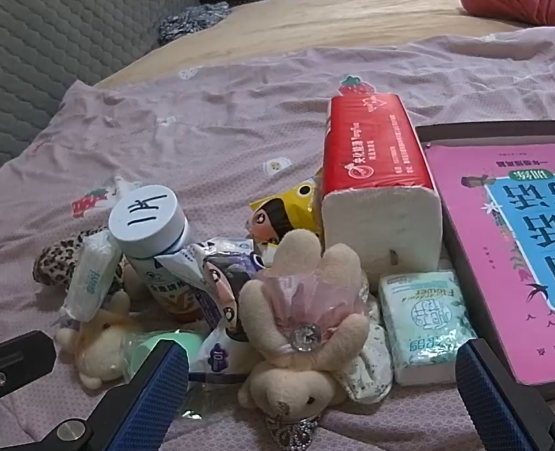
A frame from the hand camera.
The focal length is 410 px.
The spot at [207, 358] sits 22 centimeters from the camera.
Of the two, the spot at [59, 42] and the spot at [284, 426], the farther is the spot at [59, 42].
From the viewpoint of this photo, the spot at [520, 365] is 20 centimeters away.
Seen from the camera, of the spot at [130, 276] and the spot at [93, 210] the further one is the spot at [93, 210].
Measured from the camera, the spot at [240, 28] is 121 centimeters away.
